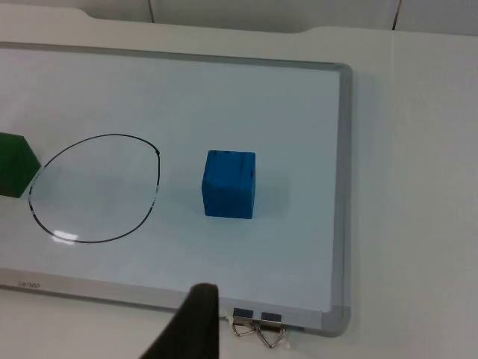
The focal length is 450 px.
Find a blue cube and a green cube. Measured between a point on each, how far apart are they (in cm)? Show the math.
Blue cube: at (229, 184), depth ~ 42.9 cm
Green cube: at (15, 164), depth ~ 48.3 cm
Offset in the image plane ~ 22.7 cm
Depth offset = 48.3 - 42.9 = 5.4 cm
Total distance = sqrt(offset in the image plane**2 + depth offset**2) = sqrt(22.7**2 + 5.4**2) = 23.3 cm
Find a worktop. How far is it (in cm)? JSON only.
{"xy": [418, 149], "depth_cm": 52.9}
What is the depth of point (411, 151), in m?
0.528
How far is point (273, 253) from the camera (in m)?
0.439
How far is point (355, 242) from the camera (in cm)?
45.0
